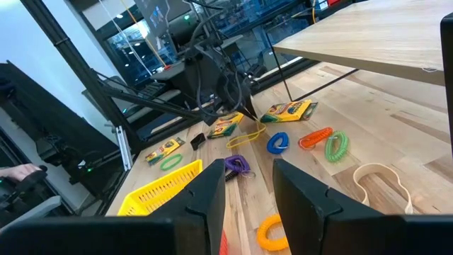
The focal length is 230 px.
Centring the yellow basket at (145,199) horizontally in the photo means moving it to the right.
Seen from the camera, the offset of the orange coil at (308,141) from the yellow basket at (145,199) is 283 mm to the right, 105 mm up and 22 mm back.
